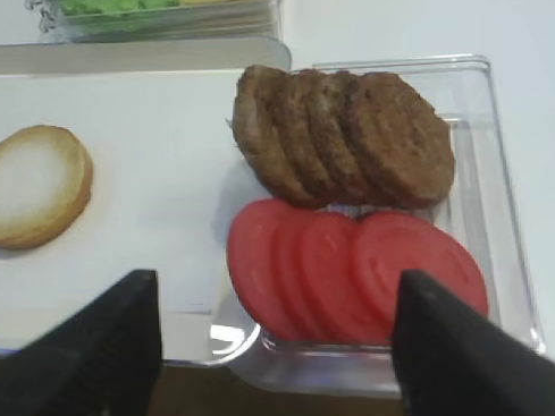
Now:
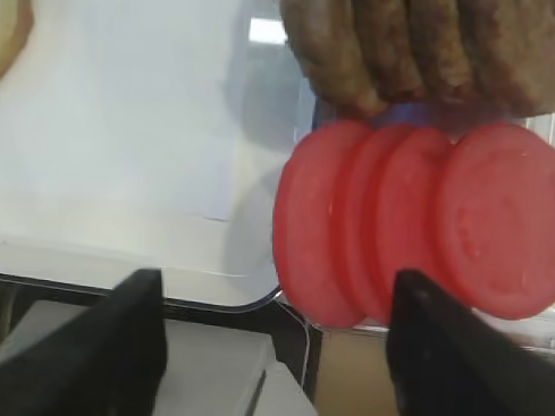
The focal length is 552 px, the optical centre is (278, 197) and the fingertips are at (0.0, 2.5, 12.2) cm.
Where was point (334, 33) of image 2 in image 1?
[263, 136]
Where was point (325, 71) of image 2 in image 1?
[259, 158]
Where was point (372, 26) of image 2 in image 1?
[289, 139]
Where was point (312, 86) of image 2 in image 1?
[255, 174]
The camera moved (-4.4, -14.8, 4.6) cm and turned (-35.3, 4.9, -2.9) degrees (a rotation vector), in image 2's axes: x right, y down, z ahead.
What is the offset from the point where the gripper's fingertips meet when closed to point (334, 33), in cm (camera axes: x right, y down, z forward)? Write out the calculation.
Match in image 1: (263, 136)
Lens distortion: small
With the camera's turn undone = (263, 136) rotated by (35.3, -4.9, 2.9) degrees = (216, -298)
Disparity in y = -298 − 33 = -331 px
Pixels from centre = -298 − 197 = -495 px
Depth = (focal length × move down − pixels from centre × move ahead) ÷ disparity = (552 × (-14.8) − (-495) × 4.6) ÷ (-331) = (-8169.6 − (-2277)) ÷ (-331) = -5892.6 ÷ (-331) = 17.8 cm
Right of the camera = (x − centre x) × depth ÷ focal length = (334 − 278) × 17.8 ÷ 552 = 1.8 cm
Down from the camera = (y − centre y) × depth ÷ focal length = (33 − 197) × 17.8 ÷ 552 = -5.3 cm
Offset = (right, down, depth) − fingertips = (1.8, -5.3, 17.8) − (0.0, 2.5, 12.2) = (1.8, -7.8, 5.6) cm
Between the fingers? no
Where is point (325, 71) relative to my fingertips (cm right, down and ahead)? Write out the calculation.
Match in image 1: (259, 158)
Lens distortion: small
With the camera's turn undone = (259, 158) rotated by (35.3, -4.9, 2.9) degrees = (210, -261)
Disparity in y = -261 − 71 = -332 px
Pixels from centre = -261 − 197 = -458 px
Depth = (focal length × move down − pixels from centre × move ahead) ÷ disparity = (552 × (-14.8) − (-458) × 4.6) ÷ (-332) = (-8169.6 − (-2106.8)) ÷ (-332) = -6062.8 ÷ (-332) = 18.3 cm
Right of the camera = (x − centre x) × depth ÷ focal length = (325 − 278) × 18.3 ÷ 552 = 1.6 cm
Down from the camera = (y − centre y) × depth ÷ focal length = (71 − 197) × 18.3 ÷ 552 = -4.2 cm
Offset = (right, down, depth) − fingertips = (1.6, -4.2, 18.3) − (0.0, 2.5, 12.2) = (1.6, -6.7, 6.1) cm
Between the fingers? no
